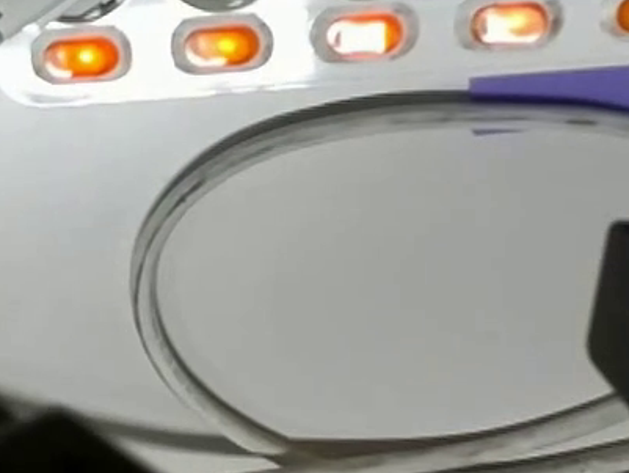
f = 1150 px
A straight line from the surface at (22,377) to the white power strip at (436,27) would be 194 mm long.
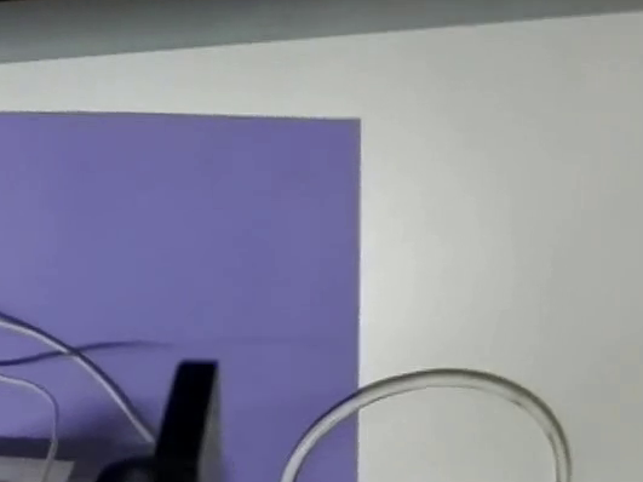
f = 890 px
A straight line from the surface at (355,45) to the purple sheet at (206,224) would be 138 mm long.
